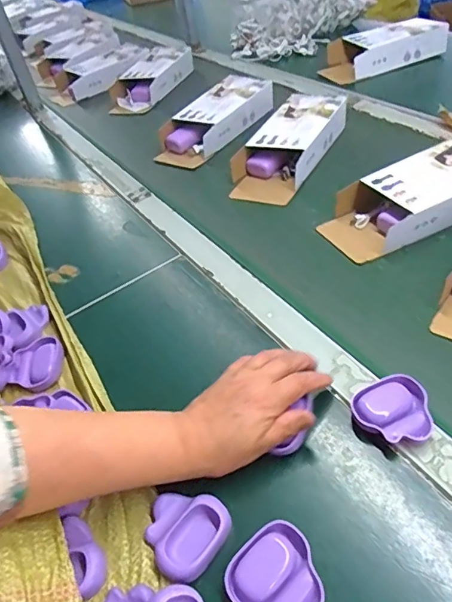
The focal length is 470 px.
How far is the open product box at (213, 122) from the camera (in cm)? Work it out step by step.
Edges: (157, 162), (264, 79)
Physical size ≈ 24.3 cm
Size in pixels = √((264 − 157)² + (162 − 79)²) = 135 px
Depth = focal length × physical size / size in pixels = 470 × 24.3 / 135 = 84.6 cm
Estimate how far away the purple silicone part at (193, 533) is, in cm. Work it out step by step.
Edges: (188, 496), (188, 583)
Physical size ≈ 6.7 cm
Size in pixels = 583 − 496 = 87 px
Depth = focal length × physical size / size in pixels = 470 × 6.7 / 87 = 36.2 cm
